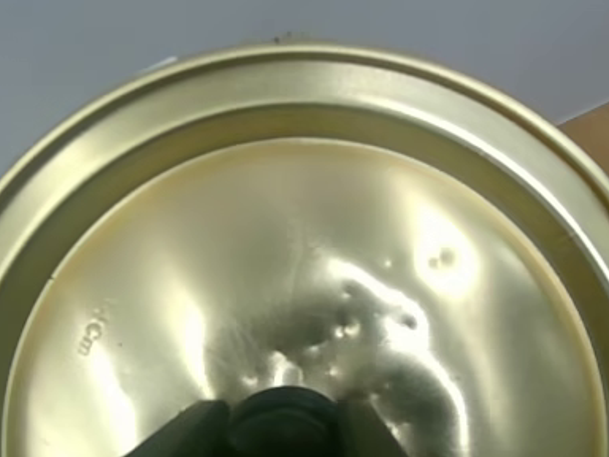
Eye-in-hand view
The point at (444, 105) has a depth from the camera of 13.3 centimeters.
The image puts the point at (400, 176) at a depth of 14.1 centimeters.
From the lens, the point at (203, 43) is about 28.4 centimeters away.
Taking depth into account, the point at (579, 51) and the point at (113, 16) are 28.4 centimeters apart.
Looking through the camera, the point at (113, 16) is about 25.9 centimeters away.
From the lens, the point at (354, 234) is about 14.1 centimeters away.
